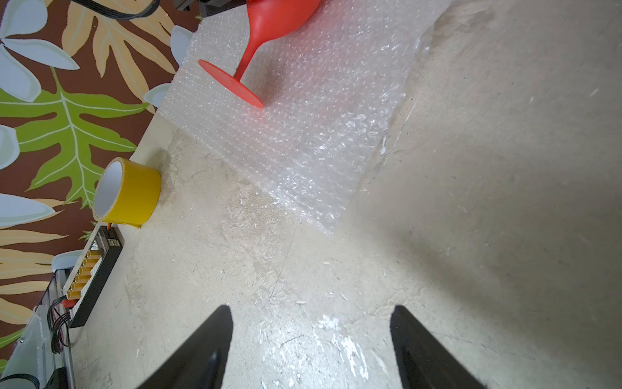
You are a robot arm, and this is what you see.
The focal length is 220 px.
> In the camera frame (x right, y down, z forward), what are the coordinates of the yellowish tape roll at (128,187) if the origin is placed at the point where the gripper's fingertips meet? Use m.
[-0.251, -0.059, 0.207]
